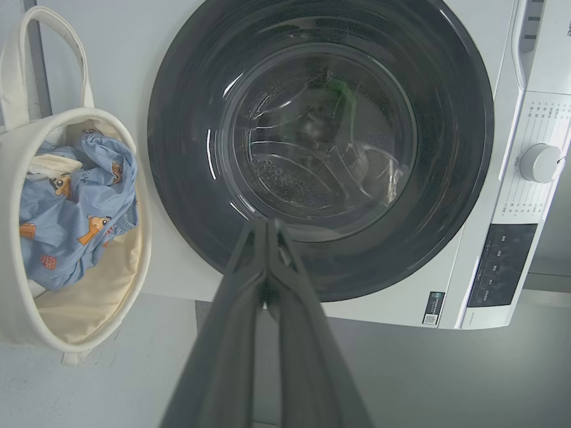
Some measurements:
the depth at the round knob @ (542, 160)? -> 45.1 cm
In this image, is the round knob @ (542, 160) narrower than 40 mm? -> No
